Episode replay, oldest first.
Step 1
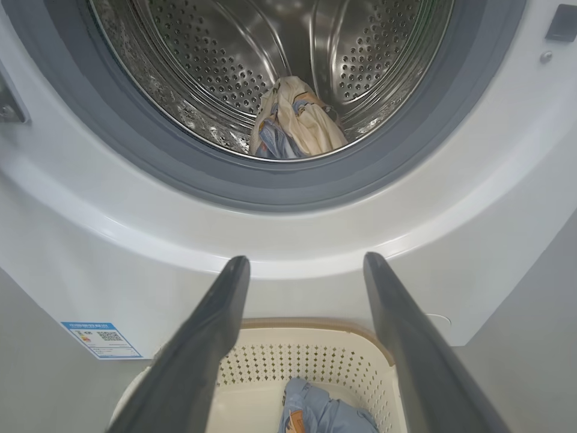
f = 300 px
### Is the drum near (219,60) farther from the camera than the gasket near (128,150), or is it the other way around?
The more distant is the drum.

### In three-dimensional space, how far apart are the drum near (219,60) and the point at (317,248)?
Around 0.400 m, point to point.

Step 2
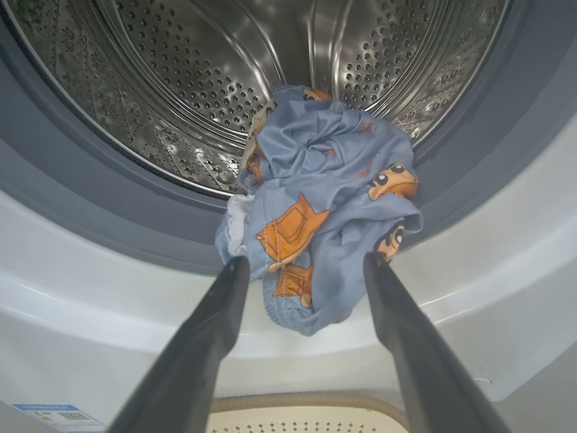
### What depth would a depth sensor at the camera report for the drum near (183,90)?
That's 0.467 m.

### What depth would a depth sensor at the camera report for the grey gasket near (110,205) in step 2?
I'd estimate 0.180 m.

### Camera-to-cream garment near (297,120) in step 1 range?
Somewhere near 0.391 m.

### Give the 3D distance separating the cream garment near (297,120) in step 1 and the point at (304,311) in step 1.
They're about 0.246 m apart.

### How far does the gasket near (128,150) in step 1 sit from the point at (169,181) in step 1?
Just about 0.040 m.

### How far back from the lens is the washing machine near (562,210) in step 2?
That's 0.170 m.

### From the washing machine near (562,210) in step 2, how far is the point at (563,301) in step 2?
About 0.092 m, straight-line.

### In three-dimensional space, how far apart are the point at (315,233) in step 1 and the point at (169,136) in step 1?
0.168 m

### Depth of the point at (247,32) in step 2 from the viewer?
0.396 m.

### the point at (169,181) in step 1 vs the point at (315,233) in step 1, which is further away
My answer is the point at (315,233) in step 1.

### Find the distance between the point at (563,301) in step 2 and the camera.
Estimated at 0.211 m.

